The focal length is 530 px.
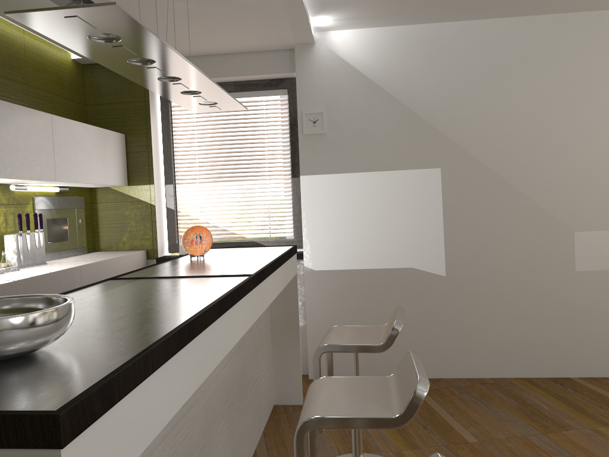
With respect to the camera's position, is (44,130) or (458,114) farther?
(458,114)

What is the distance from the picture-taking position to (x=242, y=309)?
2.00 metres

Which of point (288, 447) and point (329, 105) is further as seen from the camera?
point (329, 105)

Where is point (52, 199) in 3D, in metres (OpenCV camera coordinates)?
(-1.86, -0.22, 3.90)

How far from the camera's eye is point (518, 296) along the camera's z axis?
160 inches

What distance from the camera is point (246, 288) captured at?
6.75 ft

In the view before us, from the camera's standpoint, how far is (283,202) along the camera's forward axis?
14.8ft

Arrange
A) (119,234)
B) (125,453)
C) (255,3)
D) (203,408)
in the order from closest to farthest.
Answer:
(125,453)
(203,408)
(255,3)
(119,234)

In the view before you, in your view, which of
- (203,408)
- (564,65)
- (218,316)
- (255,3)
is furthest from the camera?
(564,65)

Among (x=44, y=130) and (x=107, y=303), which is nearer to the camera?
(x=107, y=303)

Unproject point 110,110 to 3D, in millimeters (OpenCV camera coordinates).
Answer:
(-1635, -994, 4441)

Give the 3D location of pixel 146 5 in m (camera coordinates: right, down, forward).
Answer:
(-0.96, -1.36, 3.21)

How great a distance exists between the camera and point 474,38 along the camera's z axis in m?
4.00

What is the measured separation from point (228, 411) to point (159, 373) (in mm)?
1459

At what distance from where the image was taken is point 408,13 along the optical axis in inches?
149

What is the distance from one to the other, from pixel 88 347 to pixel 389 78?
343 centimetres

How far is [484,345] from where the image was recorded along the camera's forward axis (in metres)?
4.11

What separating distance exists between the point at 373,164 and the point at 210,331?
9.19 feet

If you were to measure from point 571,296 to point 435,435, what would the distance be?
1.68 metres

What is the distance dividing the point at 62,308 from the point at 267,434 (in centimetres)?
245

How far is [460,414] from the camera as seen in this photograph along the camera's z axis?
11.4 feet

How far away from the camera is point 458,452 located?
9.67 ft

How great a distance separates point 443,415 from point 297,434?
206 centimetres
